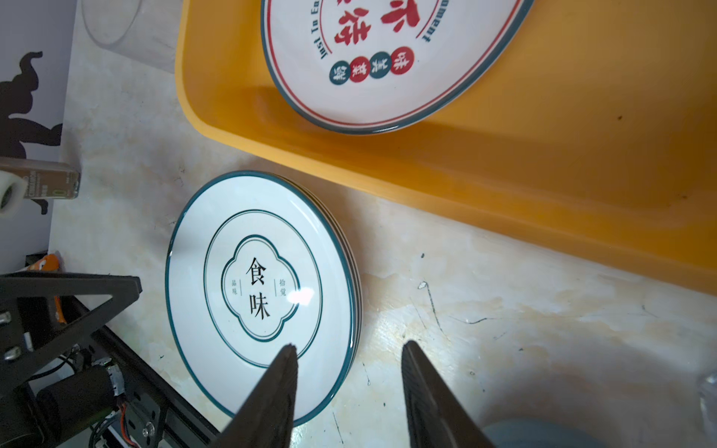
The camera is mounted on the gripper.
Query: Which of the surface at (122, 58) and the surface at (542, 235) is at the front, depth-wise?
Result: the surface at (542, 235)
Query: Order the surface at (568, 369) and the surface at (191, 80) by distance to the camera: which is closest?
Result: the surface at (568, 369)
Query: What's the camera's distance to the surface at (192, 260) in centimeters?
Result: 25.2 centimeters
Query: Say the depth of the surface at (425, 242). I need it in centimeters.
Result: 18.9 centimeters
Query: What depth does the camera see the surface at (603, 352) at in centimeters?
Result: 15.1 centimeters
